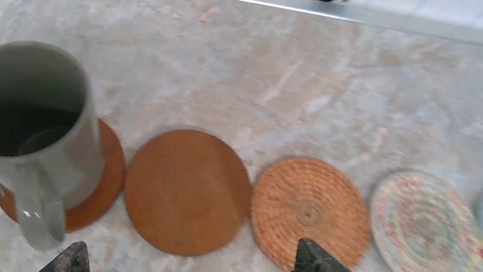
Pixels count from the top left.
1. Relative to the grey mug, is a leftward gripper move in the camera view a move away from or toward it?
Toward
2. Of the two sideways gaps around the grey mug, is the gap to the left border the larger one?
No
